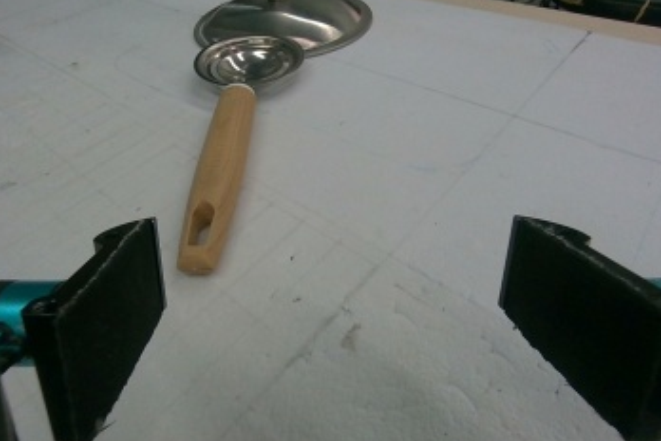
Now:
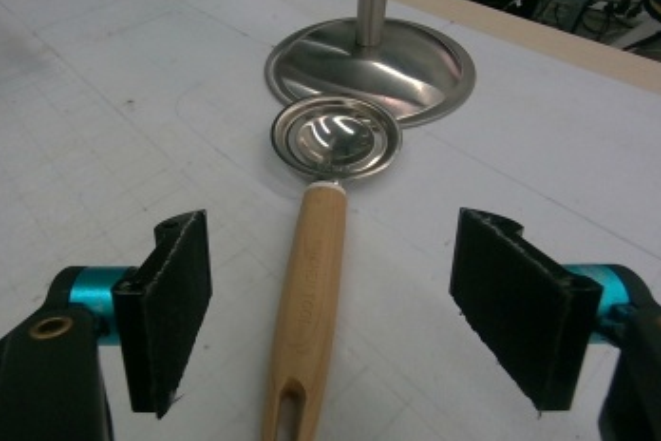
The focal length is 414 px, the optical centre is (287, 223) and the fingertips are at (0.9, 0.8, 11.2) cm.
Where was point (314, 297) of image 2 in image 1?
[222, 152]
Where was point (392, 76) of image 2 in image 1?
[298, 22]
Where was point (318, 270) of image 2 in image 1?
[226, 134]
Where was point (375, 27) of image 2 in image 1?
out of view
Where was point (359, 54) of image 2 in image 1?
[271, 7]
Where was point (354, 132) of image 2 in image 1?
[264, 58]
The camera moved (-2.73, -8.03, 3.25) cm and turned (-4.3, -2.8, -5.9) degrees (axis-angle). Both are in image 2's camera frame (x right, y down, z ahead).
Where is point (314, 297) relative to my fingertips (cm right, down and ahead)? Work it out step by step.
Same point in image 1: (222, 152)
Lens distortion: small
Without the rotation = (222, 152) rotated by (4.3, 2.8, 5.9) degrees = (251, 115)
Shift in y = 115 - 297 = -182 px
Pixels from centre = 115 - 223 = -108 px
Depth = (focal length × move down - pixels from centre × move ahead) / shift = (414 × (-8.03) - (-108) × 3.25) / (-182) = (-3324.42 - (-351)) / (-182) = -2973.42 / (-182) = 16.3 cm
Right of the camera = (x - centre x) × depth / focal length = (314 - 287) × 16.3 / 414 = 1.1 cm
Down from the camera = (y - centre y) × depth / focal length = (297 - 223) × 16.3 / 414 = 2.9 cm
From the fingertips = (right, down, depth) - fingertips = (1.1, 2.9, 16.3) - (0.9, 0.8, 11.2) = (0.2, 2.1, 5.1) cm
Would the fingertips close on that exact spot? no
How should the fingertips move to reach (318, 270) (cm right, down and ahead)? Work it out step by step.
Same point in image 1: (226, 134)
Lens distortion: small
Without the rotation = (226, 134) rotated by (4.3, 2.8, 5.9) degrees = (257, 97)
Shift in y = 97 - 270 = -173 px
Pixels from centre = 97 - 223 = -126 px
Depth = (focal length × move down - pixels from centre × move ahead) / shift = (414 × (-8.03) - (-126) × 3.25) / (-173) = (-3324.42 - (-409.5)) / (-173) = -2914.92 / (-173) = 16.8 cm
Right of the camera = (x - centre x) × depth / focal length = (318 - 287) × 16.8 / 414 = 1.3 cm
Down from the camera = (y - centre y) × depth / focal length = (270 - 223) × 16.8 / 414 = 1.9 cm
From the fingertips = (right, down, depth) - fingertips = (1.3, 1.9, 16.8) - (0.9, 0.8, 11.2) = (0.4, 1.1, 5.6) cm
Would the fingertips close on that exact spot? no
